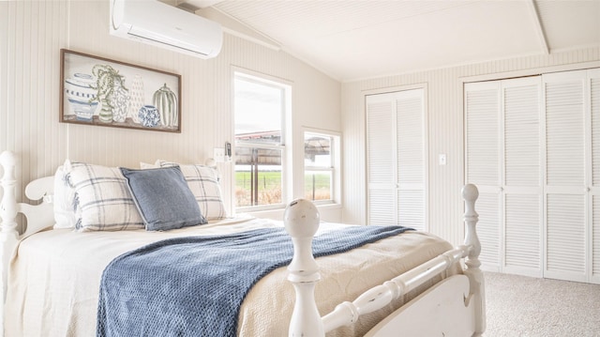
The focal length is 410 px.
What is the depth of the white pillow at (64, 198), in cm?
223.8
